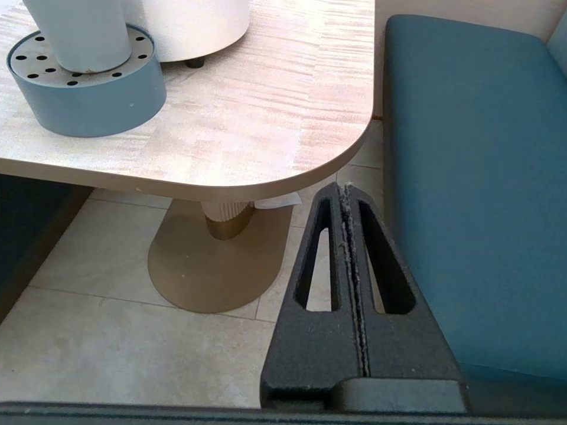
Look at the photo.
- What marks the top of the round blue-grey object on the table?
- Small dark holes
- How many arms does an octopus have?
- An octopus has eight arms.
- Has the spot at (81, 32) got more than 30 inches of space between it and the camera?
- No
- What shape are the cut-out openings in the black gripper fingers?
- Roughly triangular
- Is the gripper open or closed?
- Closed
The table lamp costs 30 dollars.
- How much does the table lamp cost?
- 30 dollars
